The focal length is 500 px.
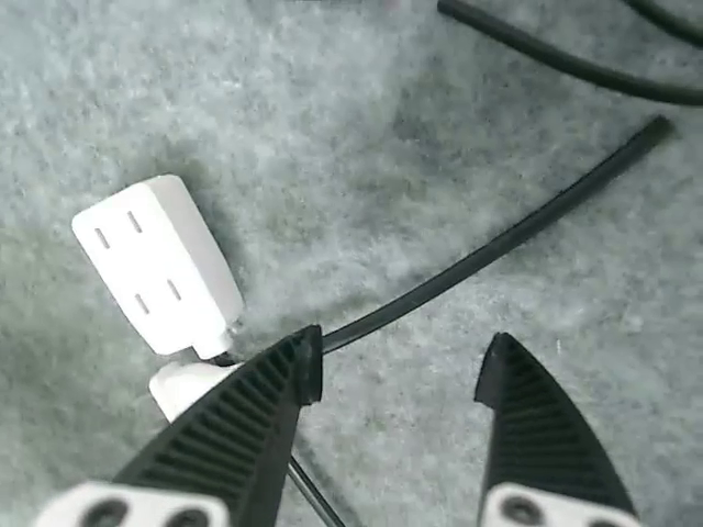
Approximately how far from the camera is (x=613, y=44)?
0.127 metres

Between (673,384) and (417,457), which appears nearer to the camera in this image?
(673,384)

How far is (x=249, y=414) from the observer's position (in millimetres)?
98

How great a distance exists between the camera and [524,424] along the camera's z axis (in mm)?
94

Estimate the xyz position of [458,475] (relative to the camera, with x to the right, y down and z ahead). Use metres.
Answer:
(0.039, 0.076, 0.175)

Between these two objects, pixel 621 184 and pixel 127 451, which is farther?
pixel 127 451

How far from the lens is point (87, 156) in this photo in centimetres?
16.8

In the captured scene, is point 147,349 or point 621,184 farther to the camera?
point 147,349

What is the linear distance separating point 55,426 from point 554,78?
22.7 centimetres

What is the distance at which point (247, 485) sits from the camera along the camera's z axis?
82mm

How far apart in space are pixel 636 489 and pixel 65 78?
22.7 cm

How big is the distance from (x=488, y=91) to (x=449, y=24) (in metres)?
0.020

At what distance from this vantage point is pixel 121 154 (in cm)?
16.5

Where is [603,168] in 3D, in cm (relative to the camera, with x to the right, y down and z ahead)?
(6.9, -2.4, 13.4)

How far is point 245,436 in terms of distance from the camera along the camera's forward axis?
92mm

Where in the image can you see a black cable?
(494, 247)

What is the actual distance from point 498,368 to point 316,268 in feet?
0.229

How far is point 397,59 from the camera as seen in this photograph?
0.455 ft

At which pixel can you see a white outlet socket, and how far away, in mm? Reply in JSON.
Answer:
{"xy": [159, 264], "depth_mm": 150}
